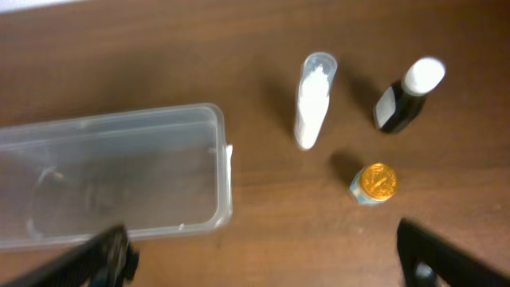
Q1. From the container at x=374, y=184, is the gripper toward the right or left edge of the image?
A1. left

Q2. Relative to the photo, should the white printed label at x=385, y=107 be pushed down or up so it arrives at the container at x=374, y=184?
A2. down

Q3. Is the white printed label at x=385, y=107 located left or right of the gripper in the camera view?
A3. right

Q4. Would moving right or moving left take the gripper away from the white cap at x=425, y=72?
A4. left

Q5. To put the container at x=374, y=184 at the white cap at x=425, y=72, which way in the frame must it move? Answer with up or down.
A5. up

